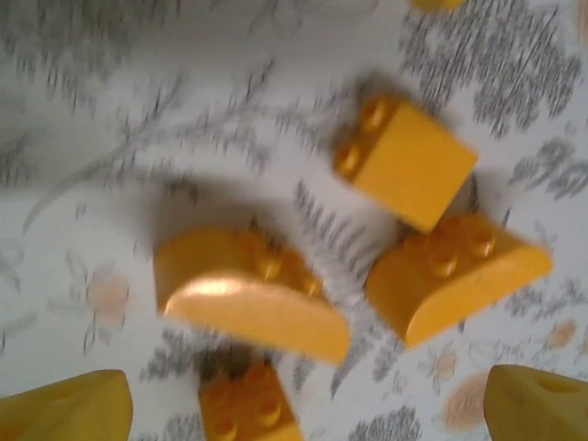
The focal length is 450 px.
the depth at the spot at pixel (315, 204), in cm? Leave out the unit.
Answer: 15.7
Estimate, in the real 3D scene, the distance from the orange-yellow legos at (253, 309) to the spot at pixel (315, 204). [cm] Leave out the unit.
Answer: 4.7
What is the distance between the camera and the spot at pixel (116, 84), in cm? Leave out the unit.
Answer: 12.3
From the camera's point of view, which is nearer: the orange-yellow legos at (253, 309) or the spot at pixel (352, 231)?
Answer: orange-yellow legos at (253, 309)
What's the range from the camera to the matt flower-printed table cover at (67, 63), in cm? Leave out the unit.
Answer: 11.7
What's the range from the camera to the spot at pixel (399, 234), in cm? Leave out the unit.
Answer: 17.3
